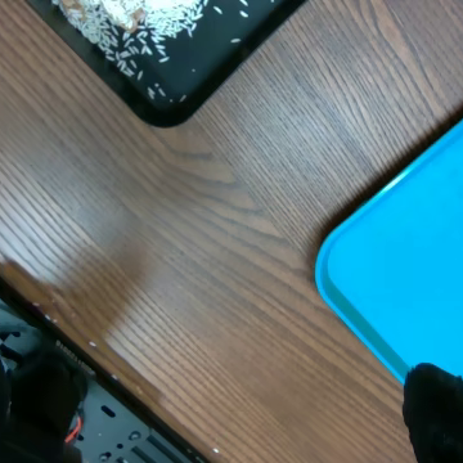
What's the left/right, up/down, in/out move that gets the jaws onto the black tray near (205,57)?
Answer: Travel 3 mm to the left, 54 mm up and 256 mm forward.
